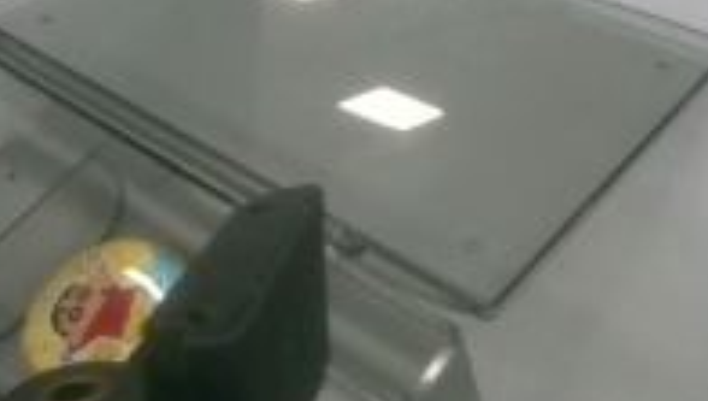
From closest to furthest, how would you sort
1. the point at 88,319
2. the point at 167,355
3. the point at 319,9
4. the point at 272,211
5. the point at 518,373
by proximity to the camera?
the point at 167,355
the point at 272,211
the point at 518,373
the point at 88,319
the point at 319,9

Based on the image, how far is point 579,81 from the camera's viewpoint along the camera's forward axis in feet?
0.725

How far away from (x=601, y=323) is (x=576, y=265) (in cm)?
1.7

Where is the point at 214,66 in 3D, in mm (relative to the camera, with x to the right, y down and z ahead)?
(-44, -43, 262)

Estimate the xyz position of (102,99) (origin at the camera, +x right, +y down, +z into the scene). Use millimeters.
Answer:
(-58, -24, 195)

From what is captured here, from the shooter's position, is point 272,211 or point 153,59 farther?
point 153,59

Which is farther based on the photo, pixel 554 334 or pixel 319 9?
pixel 319 9

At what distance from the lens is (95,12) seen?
291 millimetres

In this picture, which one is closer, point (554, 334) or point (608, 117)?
point (554, 334)

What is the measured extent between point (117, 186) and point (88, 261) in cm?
2.4

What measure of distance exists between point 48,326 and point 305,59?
0.108 metres

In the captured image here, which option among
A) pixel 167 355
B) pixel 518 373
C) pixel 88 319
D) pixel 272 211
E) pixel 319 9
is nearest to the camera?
pixel 167 355

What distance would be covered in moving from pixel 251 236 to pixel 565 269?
0.396 feet

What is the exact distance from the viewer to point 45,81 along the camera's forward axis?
206 mm

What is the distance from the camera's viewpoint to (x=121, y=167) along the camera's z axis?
8.59 inches

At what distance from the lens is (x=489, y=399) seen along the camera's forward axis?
175 mm

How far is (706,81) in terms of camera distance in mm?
208

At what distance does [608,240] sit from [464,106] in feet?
0.200

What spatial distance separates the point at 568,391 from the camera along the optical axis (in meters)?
0.171

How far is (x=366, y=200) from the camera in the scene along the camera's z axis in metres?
0.216

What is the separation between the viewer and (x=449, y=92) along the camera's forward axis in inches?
9.10

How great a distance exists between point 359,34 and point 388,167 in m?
0.057

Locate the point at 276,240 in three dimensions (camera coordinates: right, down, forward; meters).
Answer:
(-0.008, 0.004, 0.084)
